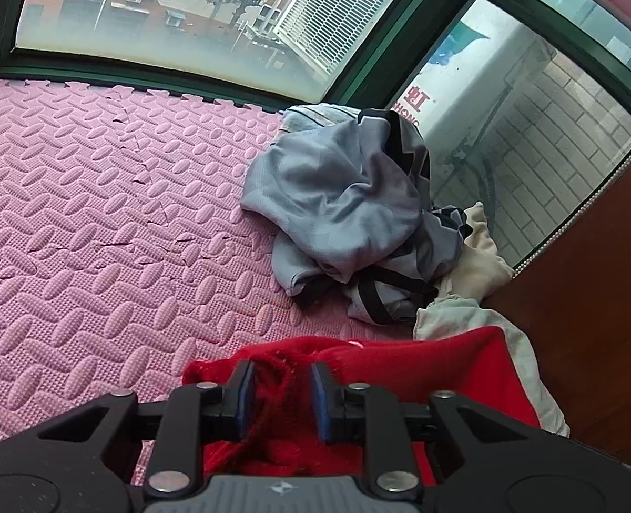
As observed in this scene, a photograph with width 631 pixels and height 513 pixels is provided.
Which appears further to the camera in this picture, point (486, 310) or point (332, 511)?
point (486, 310)

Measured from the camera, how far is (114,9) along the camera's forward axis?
1.303 feet

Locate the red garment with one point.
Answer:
(414,368)

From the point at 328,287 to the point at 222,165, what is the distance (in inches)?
7.71

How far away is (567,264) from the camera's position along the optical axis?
0.375 m

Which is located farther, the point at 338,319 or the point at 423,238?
the point at 423,238

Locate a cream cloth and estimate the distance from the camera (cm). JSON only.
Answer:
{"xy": [479, 262], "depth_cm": 47.4}

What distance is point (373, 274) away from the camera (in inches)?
15.05

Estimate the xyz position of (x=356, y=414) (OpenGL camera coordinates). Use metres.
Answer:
(0.012, -0.042, -0.099)

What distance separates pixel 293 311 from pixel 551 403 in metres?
0.291

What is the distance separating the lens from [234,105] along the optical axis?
567 mm

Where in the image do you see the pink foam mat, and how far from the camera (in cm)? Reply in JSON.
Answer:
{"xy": [19, 231], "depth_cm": 23.4}

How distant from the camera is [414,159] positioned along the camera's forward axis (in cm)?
42.8

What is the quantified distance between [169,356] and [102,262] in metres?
0.091

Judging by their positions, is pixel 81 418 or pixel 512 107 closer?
pixel 81 418

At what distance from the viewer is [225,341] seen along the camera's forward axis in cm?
28.1

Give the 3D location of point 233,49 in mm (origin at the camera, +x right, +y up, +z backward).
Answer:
(-125, 332, -552)

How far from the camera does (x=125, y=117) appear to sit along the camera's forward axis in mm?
402

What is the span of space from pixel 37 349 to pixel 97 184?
0.565 feet

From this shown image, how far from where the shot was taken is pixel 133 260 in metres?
0.282
